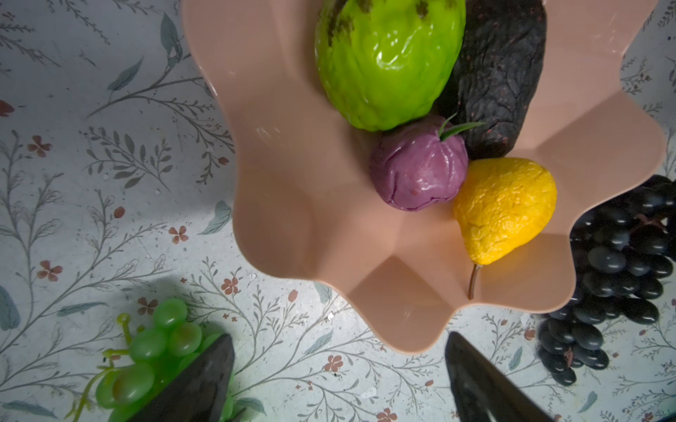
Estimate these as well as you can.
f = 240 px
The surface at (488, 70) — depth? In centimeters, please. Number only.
12.6

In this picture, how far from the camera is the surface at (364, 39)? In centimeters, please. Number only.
9.8

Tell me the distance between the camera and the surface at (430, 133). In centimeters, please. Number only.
12.4

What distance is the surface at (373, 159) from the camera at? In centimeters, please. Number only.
14.5

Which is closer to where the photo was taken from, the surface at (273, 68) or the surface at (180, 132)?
surface at (273, 68)

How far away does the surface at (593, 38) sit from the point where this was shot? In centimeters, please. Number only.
14.0

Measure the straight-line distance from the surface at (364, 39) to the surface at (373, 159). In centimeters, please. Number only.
6.1

